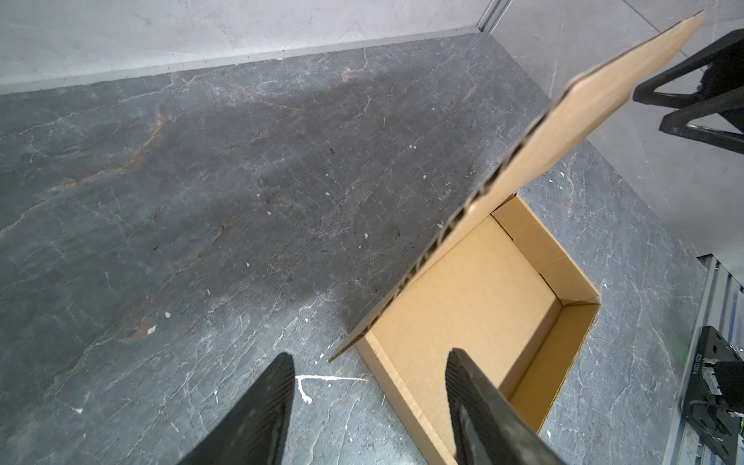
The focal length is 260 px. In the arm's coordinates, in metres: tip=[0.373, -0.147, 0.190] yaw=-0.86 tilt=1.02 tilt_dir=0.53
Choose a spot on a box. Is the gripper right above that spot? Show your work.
Box: at (494, 294)
Spot straight below the gripper: (318, 377)
Gap right in the image ≈ 0.221 m
Gap up in the image ≈ 0.090 m
Image right, in the arm's axes = (cos(yaw), sin(yaw)) = (cos(-0.86), sin(-0.86)) = (0.652, -0.758)
Image up, in the arm's axes = (-sin(yaw), cos(yaw)) = (0.758, 0.652)
Move = gap right × image right + gap up × image up = 0.221 × (0.652, -0.758) + 0.090 × (0.758, 0.652) = (0.212, -0.109) m
Goal = tip + move = (0.373, -0.147) + (0.212, -0.109) = (0.585, -0.256) m
Distance to move = √(0.212² + (-0.109)²) = 0.238 m
Lined up (within 0.02 m)? 0.238 ≥ 0.02, so no
